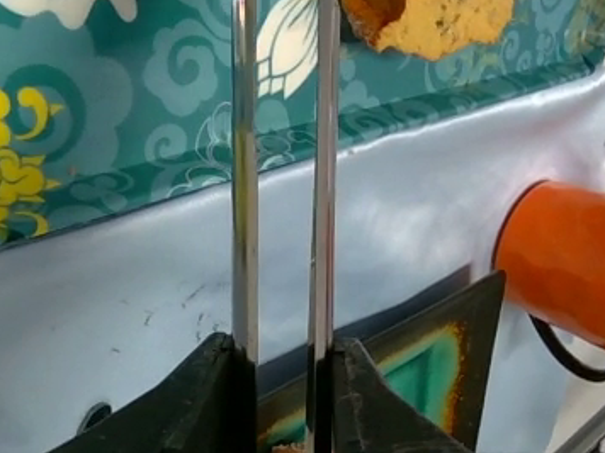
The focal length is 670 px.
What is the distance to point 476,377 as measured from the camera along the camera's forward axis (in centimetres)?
40.0

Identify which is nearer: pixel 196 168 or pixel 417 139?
pixel 196 168

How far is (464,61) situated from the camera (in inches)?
12.72

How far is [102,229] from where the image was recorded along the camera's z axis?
20.6cm

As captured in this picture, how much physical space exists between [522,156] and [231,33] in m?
0.22

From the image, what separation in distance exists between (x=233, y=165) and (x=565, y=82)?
23.2 cm

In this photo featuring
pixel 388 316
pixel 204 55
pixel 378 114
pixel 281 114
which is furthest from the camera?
pixel 388 316

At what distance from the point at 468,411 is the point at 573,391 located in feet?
0.77

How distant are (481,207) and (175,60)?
0.713 feet

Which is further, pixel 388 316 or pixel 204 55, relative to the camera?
pixel 388 316

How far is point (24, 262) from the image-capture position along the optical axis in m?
0.19

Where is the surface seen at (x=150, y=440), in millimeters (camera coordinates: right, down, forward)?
(-20, 28, 86)

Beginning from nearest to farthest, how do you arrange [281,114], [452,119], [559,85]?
1. [281,114]
2. [452,119]
3. [559,85]

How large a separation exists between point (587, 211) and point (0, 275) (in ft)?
1.03

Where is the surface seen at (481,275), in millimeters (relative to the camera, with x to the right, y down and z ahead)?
(109, 30, 403)

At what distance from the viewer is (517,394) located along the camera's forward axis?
0.50 m

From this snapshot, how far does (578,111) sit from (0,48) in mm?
332

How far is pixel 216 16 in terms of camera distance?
221mm

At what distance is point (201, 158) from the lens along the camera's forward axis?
230 mm

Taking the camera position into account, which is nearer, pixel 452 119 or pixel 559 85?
pixel 452 119

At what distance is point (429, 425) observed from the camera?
91 millimetres

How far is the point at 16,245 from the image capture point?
0.622 feet

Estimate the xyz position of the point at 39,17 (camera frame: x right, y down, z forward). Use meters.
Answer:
(-0.071, -0.056, 0.184)
